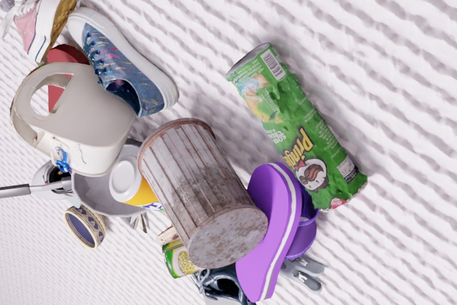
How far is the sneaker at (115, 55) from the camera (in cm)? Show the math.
Edge pixels: (70, 14), (170, 107)
Physical size parallel to the image plane: about 22.2 cm
Size in the image = sqrt((170 - 70)^2 + (107 - 14)^2) = 137 px
Focal length: about 660 px
Distance = focal length * physical size / size in the image = 660 * 22.2 / 137 = 106.9 cm
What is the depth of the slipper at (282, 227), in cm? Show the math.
Edge pixels: (280, 162), (258, 301)
Physical size parallel to the image plane: about 20.9 cm
Size in the image = sqrt((280 - 258)^2 + (301 - 162)^2) = 141 px
Distance = focal length * physical size / size in the image = 660 * 20.9 / 141 = 97.8 cm
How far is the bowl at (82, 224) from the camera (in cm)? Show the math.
Edge pixels: (68, 208), (102, 242)
Physical size parallel to the image plane: about 11.2 cm
Size in the image = sqrt((102 - 68)^2 + (242 - 208)^2) = 48 px
Distance = focal length * physical size / size in the image = 660 * 11.2 / 48 = 154.0 cm
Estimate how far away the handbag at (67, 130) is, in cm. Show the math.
Edge pixels: (23, 80), (119, 154)
Physical size parallel to the image plane: about 20.2 cm
Size in the image = sqrt((119 - 23)^2 + (154 - 80)^2) = 121 px
Distance = focal length * physical size / size in the image = 660 * 20.2 / 121 = 110.2 cm
